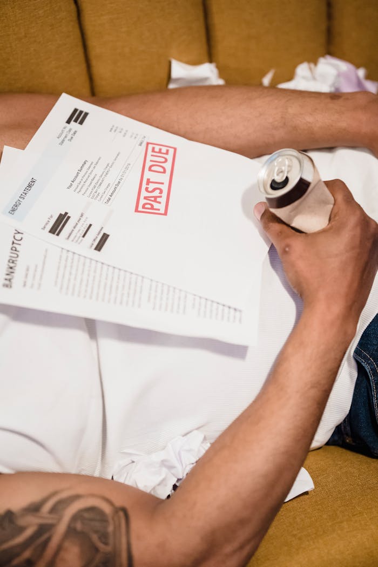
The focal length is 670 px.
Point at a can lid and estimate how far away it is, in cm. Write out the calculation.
Position in the image: (283, 171)
Opposite edges: (258, 188), (304, 157)
Apparent size = √((304 - 258)² + (188 - 157)²) = 55 px
Actual size ≈ 5.5 cm
Distance from the camera = focal length · actual size / apparent size = 670 · 5.5 / 55 = 67.0 cm
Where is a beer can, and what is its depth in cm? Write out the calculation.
Position in the image: (295, 190)
Opposite edges: (271, 154), (321, 228)
Apparent size = √((321 - 271)² + (228 - 154)²) = 89 px
Actual size ≈ 9.1 cm
Distance from the camera = focal length · actual size / apparent size = 670 · 9.1 / 89 = 68.5 cm
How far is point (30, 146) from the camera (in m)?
0.78
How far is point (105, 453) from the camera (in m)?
0.77
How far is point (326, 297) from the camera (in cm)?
72.5
